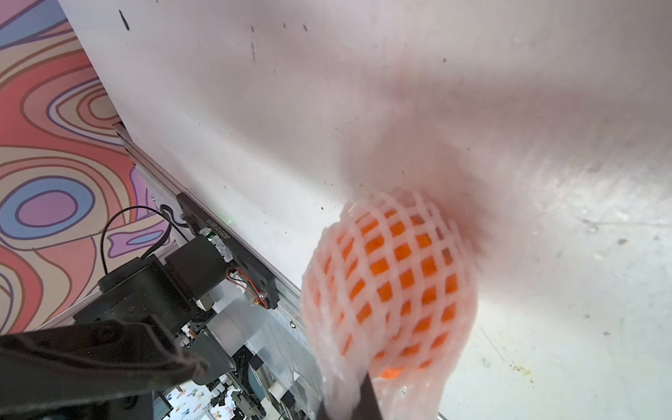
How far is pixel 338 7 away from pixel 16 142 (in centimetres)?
58.2

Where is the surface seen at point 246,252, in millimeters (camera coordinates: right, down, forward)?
(-104, 47, 364)

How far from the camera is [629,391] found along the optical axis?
109mm

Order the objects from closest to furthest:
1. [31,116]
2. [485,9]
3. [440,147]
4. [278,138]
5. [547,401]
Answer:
[485,9], [440,147], [547,401], [278,138], [31,116]

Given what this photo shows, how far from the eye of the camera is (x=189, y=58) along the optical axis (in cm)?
21.9

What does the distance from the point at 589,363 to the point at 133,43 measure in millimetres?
376

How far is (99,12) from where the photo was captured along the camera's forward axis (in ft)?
0.976

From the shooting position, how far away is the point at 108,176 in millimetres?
571

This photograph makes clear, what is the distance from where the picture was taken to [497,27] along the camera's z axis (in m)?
0.081

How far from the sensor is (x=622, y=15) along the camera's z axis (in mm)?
64

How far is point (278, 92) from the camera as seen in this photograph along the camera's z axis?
0.167 metres

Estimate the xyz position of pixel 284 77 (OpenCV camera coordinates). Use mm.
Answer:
(-26, -62, 156)

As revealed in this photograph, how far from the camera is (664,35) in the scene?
2.40 inches

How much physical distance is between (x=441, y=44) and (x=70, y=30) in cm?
57.2

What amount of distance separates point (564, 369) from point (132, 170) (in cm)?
68.7

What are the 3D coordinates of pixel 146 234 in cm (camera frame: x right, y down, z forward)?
(-40.4, 5.0, 67.5)

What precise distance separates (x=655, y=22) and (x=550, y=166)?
0.038m

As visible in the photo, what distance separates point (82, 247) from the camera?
0.593 metres

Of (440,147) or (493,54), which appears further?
(440,147)

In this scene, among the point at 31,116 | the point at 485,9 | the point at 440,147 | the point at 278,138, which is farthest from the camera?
the point at 31,116

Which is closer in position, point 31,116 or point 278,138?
point 278,138

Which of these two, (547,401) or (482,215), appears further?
(547,401)

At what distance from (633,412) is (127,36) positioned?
0.409 meters
